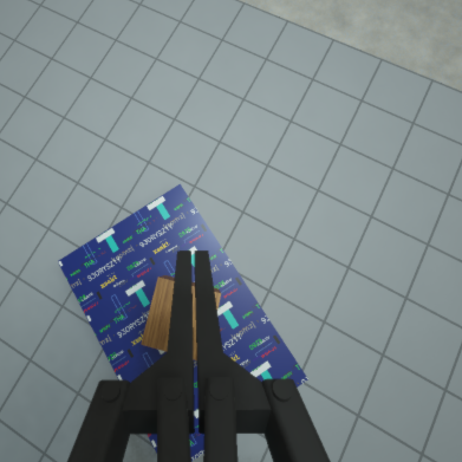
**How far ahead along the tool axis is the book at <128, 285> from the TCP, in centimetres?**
Approx. 10 centimetres.

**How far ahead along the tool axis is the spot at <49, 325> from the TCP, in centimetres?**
Approx. 9 centimetres.

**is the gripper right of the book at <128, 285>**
Yes

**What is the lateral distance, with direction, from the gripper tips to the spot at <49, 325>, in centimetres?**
About 13 centimetres to the left, I think.

